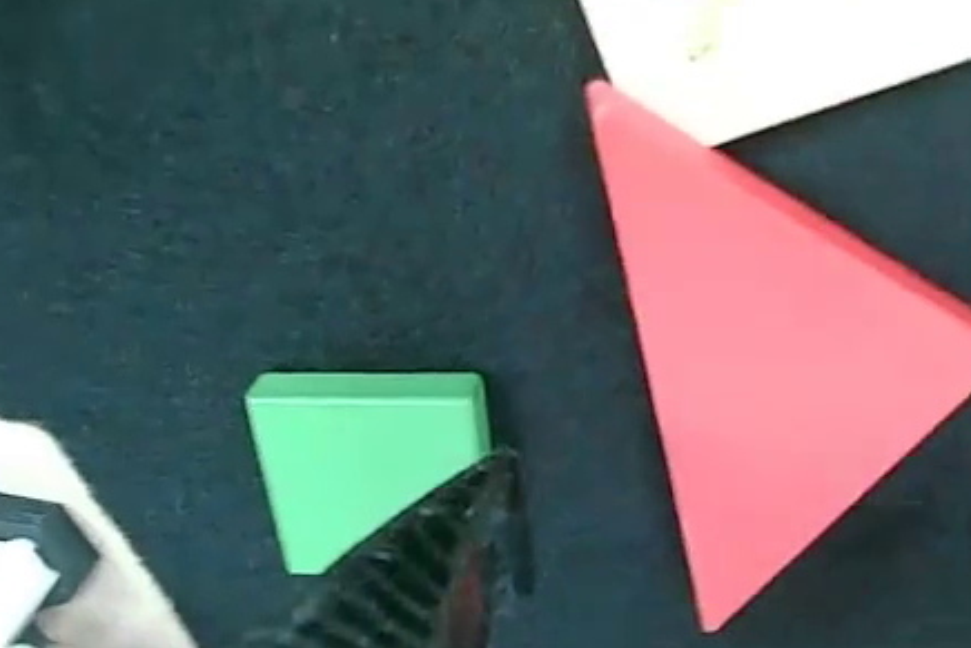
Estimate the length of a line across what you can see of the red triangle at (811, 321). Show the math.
Real span ~ 4.4 cm
Endpoints: (643, 358), (947, 292)
Span in pixels = sqrt((947 - 643)**2 + (358 - 292)**2) = 311 px
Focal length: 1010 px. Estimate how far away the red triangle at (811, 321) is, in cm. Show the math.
Distance = focal length * real span / span in pixels = 1010 * 4.4 / 311 = 14.3 cm
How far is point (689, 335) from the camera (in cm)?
14.2
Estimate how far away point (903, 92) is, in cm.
13.2
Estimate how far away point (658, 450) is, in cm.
16.2
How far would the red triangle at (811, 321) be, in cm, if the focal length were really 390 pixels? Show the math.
Distance = focal length * real span / span in pixels = 390 * 4.4 / 311 = 5.5 cm
